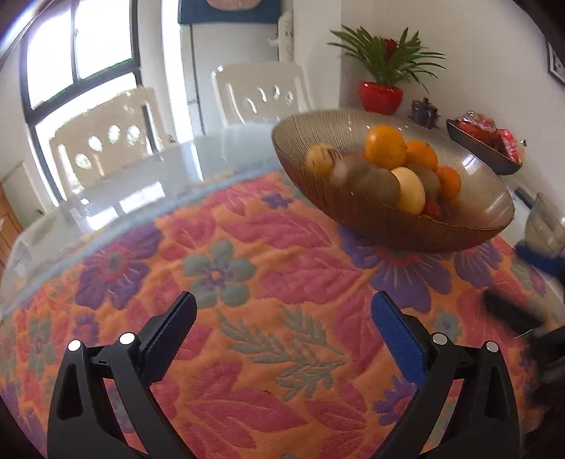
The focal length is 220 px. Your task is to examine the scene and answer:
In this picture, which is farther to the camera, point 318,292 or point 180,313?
point 318,292

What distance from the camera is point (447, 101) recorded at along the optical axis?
47.1 cm

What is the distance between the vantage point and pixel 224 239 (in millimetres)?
189

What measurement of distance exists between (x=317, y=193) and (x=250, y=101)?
0.600m

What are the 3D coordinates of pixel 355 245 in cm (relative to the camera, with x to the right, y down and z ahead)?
(6.2, 1.1, 18.1)

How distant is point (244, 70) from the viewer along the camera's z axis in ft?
1.722

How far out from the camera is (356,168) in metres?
0.155

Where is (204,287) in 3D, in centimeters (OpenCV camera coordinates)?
(-6.0, 4.1, 15.6)

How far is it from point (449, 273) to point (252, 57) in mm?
1179

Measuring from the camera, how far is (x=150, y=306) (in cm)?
14.0

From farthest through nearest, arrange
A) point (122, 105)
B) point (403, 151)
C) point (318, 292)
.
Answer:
point (122, 105) → point (403, 151) → point (318, 292)

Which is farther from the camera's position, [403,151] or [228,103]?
[228,103]

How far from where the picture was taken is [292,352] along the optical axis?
4.76 inches

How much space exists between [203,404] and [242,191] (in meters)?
0.207

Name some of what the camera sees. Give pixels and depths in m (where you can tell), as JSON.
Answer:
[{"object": "ribbed brown glass bowl", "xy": [469, 219]}, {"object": "red plant pot", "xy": [380, 96], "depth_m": 0.539}, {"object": "flowered cloth", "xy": [226, 268], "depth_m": 0.169}, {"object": "white table", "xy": [198, 155], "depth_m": 0.362}, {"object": "dark snack bowl", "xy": [484, 155]}, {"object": "yellow fruit", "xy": [409, 190], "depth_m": 0.169}]

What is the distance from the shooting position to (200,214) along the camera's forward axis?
212mm

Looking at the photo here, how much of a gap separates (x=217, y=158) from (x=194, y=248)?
21.9cm

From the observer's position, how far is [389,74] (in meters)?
0.484
